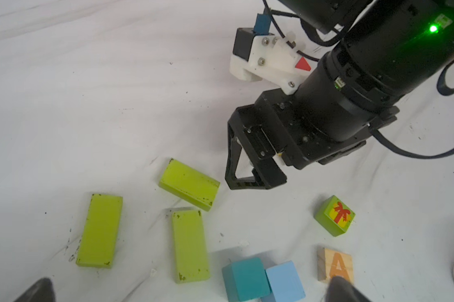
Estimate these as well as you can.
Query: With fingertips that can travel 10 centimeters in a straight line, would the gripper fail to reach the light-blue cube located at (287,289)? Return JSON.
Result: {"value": true}
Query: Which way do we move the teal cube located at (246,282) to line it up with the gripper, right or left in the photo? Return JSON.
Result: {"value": "left"}
